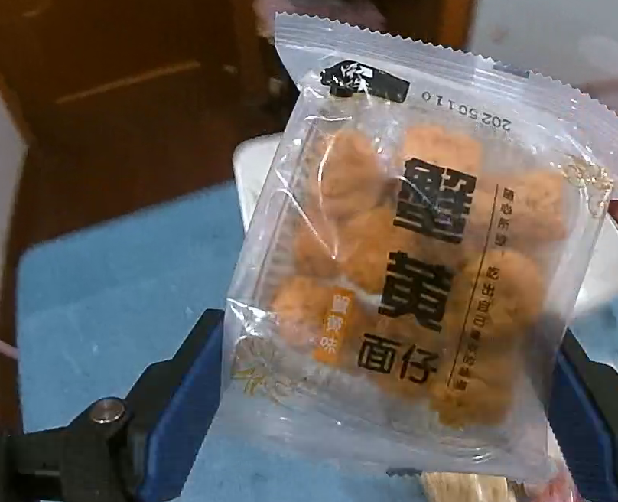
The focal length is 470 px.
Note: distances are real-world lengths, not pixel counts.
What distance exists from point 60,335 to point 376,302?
458 mm

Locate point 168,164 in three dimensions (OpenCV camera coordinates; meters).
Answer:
(-0.468, -0.271, 1.491)

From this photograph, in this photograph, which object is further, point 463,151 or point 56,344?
point 56,344

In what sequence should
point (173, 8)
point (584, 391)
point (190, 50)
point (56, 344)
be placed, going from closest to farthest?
point (584, 391) < point (56, 344) < point (173, 8) < point (190, 50)

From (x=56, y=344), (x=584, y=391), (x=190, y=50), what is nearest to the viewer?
(x=584, y=391)

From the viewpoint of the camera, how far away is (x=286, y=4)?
1.102m

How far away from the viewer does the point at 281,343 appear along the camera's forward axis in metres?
0.104

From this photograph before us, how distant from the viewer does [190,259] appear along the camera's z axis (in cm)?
49.3

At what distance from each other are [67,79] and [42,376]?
124.1cm

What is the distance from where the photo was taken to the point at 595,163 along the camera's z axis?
96mm

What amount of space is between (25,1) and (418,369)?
150.3 centimetres

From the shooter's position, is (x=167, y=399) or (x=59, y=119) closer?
(x=167, y=399)

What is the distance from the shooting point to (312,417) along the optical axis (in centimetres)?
10.3

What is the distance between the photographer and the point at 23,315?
46.5 centimetres

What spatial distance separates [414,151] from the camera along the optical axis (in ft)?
0.325

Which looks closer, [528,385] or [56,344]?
[528,385]

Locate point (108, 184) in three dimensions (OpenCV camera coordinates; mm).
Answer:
(-676, -204, 1466)

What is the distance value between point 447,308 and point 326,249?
2.9 cm

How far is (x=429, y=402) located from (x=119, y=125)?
5.458 ft

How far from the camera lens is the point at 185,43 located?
1357mm

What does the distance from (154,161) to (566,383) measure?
1.563 m

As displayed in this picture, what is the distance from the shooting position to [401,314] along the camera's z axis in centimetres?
9.8

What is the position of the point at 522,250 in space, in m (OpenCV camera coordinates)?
(0.046, 0.001, 0.094)
